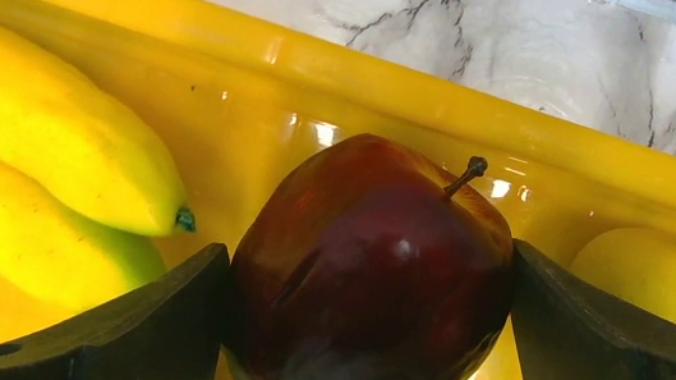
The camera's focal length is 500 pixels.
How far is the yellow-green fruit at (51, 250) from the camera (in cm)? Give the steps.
Actual size ≈ 2.7 cm
Edges: (30, 293), (72, 211)
Size in the image = sqrt((72 - 30)^2 + (293 - 211)^2) = 92 px
Distance from the camera = focal length * actual size / size in the image = 500 * 2.7 / 92 = 14.7 cm
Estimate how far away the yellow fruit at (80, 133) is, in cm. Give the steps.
Actual size ≈ 3.1 cm
Edges: (46, 187), (106, 94)
Size in the image = sqrt((106 - 46)^2 + (187 - 94)^2) = 111 px
Distance from the camera = focal length * actual size / size in the image = 500 * 3.1 / 111 = 14.0 cm
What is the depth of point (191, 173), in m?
0.182
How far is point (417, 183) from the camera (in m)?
0.113
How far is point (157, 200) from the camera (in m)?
0.131
